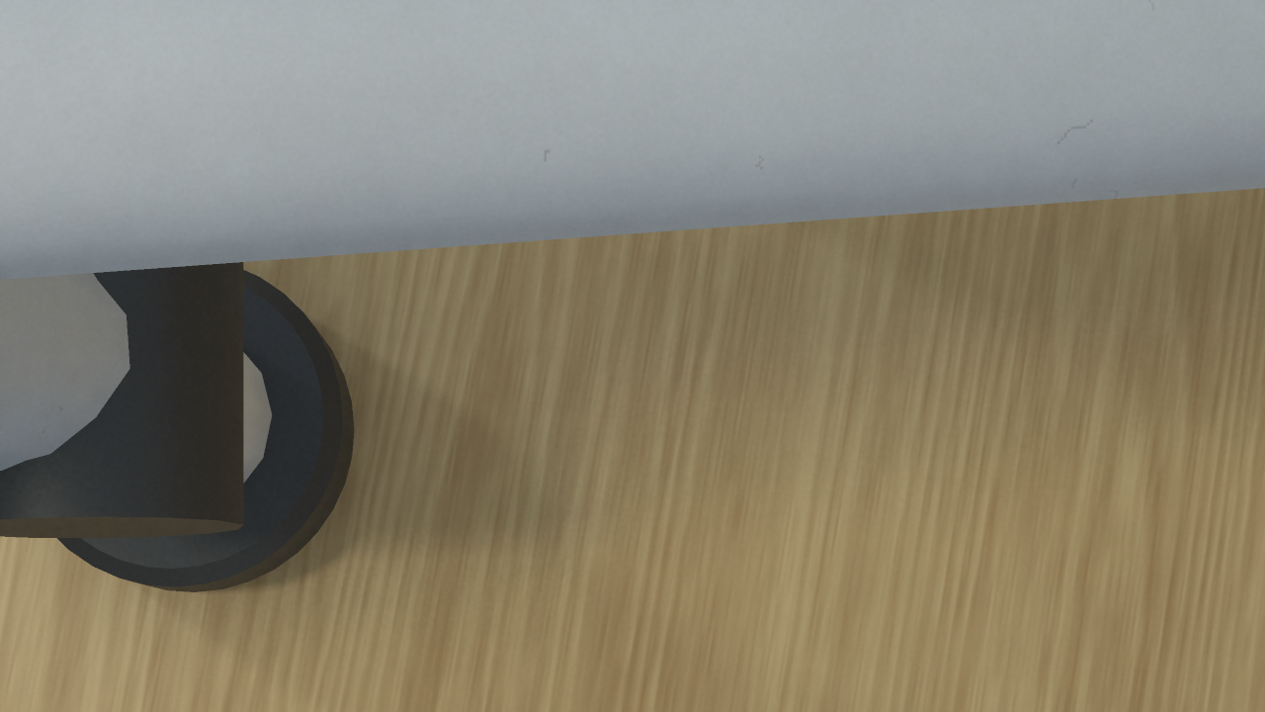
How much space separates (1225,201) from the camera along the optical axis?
2.215ft

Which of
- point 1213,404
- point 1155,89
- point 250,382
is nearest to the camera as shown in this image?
point 1155,89

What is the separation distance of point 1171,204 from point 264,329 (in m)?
0.223

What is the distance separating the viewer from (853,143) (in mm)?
369

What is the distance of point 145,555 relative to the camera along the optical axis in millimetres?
629

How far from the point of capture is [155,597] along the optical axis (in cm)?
66.3

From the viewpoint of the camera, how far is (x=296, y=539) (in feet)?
2.107

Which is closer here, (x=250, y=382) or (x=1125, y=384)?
(x=250, y=382)

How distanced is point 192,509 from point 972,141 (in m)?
0.202

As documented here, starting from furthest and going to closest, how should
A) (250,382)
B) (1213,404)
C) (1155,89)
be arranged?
(1213,404) > (250,382) > (1155,89)

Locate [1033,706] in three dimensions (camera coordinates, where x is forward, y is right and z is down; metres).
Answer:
(0.659, 0.096, 0.084)

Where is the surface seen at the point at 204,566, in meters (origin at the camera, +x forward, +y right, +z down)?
(0.629, -0.098, 0.048)

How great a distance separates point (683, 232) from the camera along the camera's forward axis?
674 mm

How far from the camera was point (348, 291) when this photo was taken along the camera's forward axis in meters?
0.672

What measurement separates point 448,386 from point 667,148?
0.312 m

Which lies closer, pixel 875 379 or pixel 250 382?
pixel 250 382

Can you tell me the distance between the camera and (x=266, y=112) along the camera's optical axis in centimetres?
34.9

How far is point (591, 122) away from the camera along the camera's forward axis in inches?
14.13

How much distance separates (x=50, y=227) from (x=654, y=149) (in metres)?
0.079

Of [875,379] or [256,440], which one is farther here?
[875,379]

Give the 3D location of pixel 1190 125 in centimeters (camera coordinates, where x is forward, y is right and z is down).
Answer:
(37.9, 7.7, -3.2)

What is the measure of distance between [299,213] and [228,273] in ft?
0.589

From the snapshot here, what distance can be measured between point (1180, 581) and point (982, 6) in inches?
12.70
